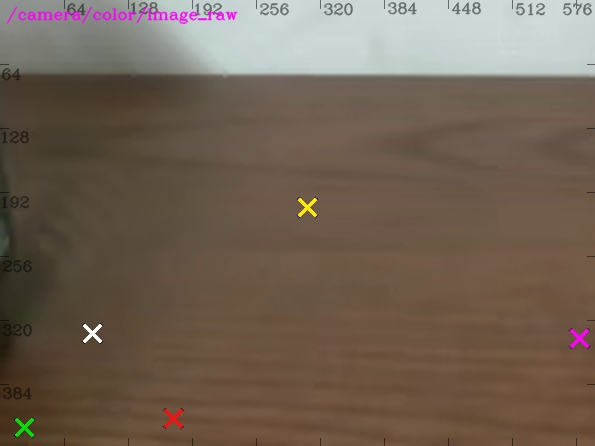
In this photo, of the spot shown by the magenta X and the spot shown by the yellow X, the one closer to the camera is the spot shown by the magenta X.
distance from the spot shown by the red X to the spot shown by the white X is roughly 2.7 inches
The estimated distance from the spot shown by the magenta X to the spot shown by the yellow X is 6.5 inches.
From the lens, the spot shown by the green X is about 14.3 inches away.
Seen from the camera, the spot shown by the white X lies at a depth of 16.0 inches.
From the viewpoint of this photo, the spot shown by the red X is 14.0 inches away.
